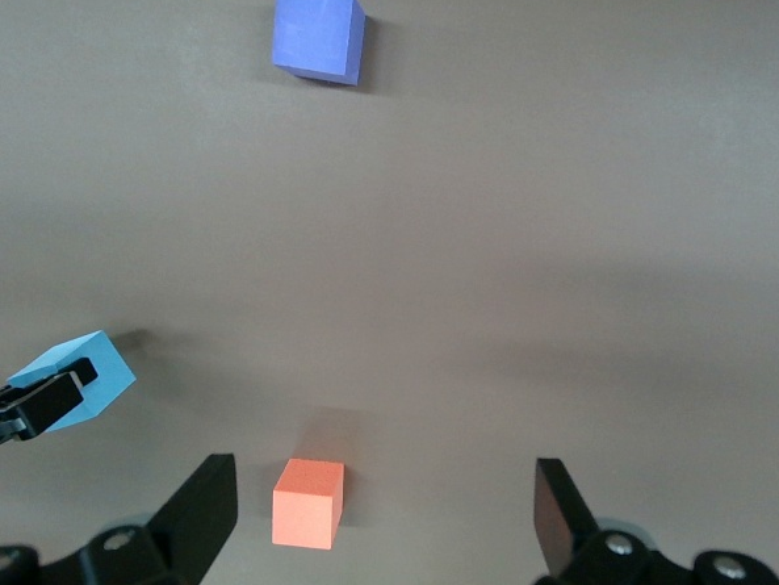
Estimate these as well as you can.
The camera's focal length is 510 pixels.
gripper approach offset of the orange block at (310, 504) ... 31.9cm.
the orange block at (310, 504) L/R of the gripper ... Left.
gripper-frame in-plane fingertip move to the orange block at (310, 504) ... Left: 9.8cm, then down: 19.9cm.
